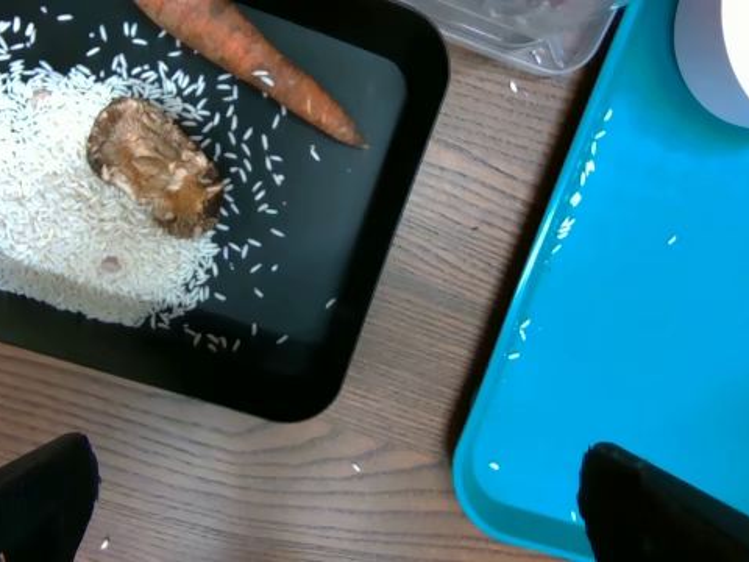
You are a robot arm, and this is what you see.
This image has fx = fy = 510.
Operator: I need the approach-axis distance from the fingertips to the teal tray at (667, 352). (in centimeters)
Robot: 16.5 centimeters.
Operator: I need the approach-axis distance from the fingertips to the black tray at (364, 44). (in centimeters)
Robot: 19.3 centimeters.
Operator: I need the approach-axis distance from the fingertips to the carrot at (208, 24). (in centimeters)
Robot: 17.2 centimeters.
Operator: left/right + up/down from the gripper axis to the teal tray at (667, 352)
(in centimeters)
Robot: 18.3 centimeters right and 8.6 centimeters down.
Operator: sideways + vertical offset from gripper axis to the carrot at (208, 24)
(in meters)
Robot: 0.056 meters left and 0.077 meters up.
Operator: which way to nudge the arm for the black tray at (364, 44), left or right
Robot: Right.
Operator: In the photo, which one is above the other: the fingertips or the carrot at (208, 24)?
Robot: The carrot at (208, 24).
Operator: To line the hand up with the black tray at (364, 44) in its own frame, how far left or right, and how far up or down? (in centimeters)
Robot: 1.2 centimeters right and 6.8 centimeters up.
